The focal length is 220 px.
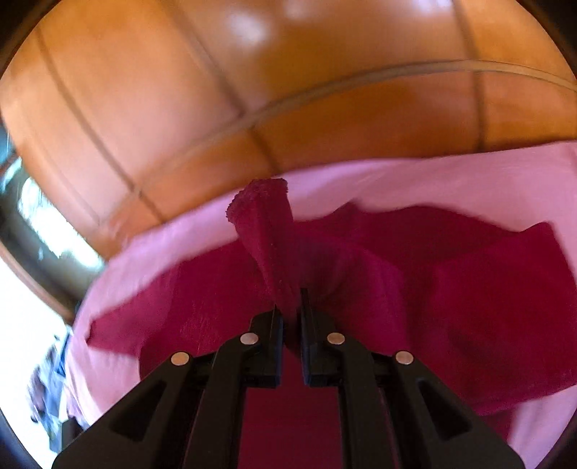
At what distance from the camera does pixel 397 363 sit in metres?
0.06

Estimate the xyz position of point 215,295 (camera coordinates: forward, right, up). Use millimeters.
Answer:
(256, -88, -66)

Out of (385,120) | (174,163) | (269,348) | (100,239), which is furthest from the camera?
(100,239)

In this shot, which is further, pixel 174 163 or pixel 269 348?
pixel 174 163

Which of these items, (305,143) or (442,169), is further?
(305,143)

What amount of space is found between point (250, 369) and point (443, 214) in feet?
0.69

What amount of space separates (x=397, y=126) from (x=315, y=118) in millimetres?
149

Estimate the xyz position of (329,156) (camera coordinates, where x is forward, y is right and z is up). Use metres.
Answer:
(0.399, 0.081, 0.163)

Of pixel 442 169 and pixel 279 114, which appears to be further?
pixel 279 114

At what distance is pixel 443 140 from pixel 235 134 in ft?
1.33

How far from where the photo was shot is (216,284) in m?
0.27

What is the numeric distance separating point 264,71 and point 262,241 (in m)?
0.33

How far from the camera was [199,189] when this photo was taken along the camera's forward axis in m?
0.52

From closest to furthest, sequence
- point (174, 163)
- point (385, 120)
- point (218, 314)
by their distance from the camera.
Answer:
point (218, 314), point (385, 120), point (174, 163)

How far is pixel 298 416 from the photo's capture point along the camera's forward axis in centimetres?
12.7

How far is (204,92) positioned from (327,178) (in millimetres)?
284

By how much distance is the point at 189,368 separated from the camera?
0.06 meters

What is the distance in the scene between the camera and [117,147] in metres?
0.43

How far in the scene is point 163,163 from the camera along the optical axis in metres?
0.47

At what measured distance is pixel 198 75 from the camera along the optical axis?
0.987 feet

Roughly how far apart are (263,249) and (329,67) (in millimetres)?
326

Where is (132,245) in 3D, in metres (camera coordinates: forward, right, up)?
(0.622, -0.525, -0.015)

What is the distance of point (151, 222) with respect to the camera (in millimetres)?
650
